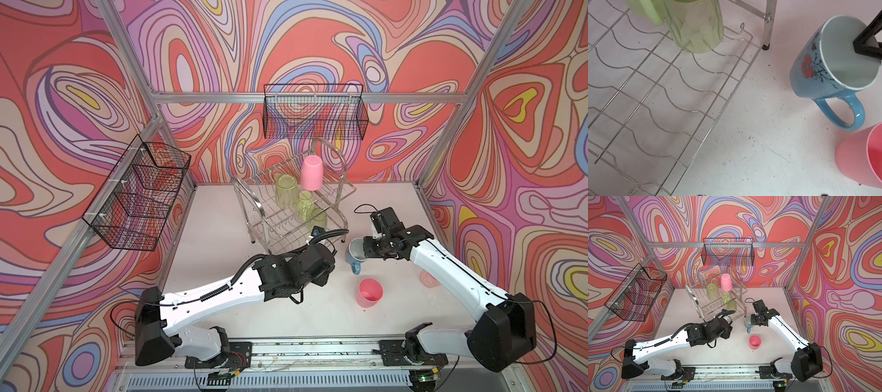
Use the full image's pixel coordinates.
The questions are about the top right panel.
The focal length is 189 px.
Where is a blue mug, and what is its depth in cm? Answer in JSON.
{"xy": [814, 74], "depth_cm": 20.8}
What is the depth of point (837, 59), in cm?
25.2
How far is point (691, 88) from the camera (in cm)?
32.9
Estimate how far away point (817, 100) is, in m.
0.262
